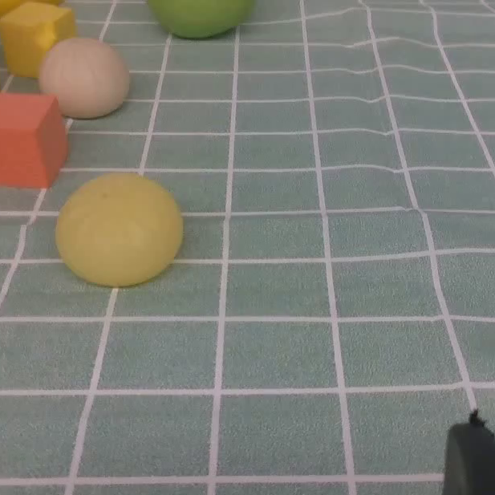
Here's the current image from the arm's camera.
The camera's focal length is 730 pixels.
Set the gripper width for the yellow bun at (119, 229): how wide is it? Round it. 0.05 m
